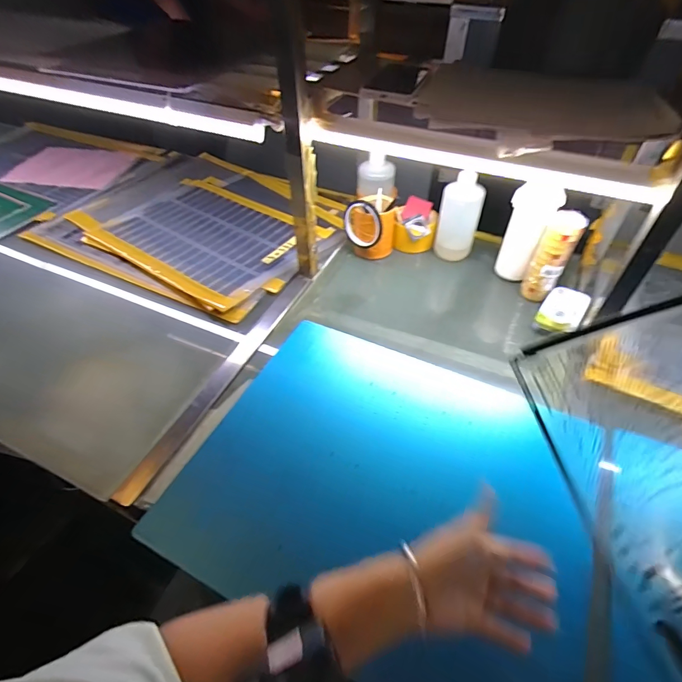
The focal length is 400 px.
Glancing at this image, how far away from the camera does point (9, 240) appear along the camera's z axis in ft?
2.601

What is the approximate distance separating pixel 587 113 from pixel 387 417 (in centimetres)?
82.9

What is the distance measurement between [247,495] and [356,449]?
15.0 centimetres

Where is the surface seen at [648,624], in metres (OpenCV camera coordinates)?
(0.196, 0.181, 0.254)

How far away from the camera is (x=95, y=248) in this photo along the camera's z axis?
83.7cm

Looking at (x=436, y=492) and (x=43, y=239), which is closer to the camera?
(x=436, y=492)

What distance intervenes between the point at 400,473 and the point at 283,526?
16.5 centimetres

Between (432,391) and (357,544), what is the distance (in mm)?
229

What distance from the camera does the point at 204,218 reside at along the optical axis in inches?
34.54

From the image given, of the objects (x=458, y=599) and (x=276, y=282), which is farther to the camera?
(x=276, y=282)

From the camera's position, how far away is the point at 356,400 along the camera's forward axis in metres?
0.587

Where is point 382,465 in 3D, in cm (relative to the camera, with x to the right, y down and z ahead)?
(5.7, 16.8, 54.1)

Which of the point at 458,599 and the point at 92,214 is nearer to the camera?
the point at 458,599

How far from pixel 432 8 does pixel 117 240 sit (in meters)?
1.159

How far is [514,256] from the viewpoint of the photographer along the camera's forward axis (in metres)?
0.724

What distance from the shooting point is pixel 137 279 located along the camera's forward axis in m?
0.802

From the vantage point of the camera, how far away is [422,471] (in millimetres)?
539

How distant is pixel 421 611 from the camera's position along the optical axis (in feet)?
1.023

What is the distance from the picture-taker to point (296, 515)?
1.659 feet

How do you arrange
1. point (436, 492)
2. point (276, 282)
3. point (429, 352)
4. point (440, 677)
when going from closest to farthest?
point (440, 677) → point (436, 492) → point (429, 352) → point (276, 282)

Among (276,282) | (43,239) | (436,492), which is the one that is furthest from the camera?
(43,239)

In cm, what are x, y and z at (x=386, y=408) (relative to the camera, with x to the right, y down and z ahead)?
(6.5, 9.7, 57.6)

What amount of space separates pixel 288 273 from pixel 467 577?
571 millimetres
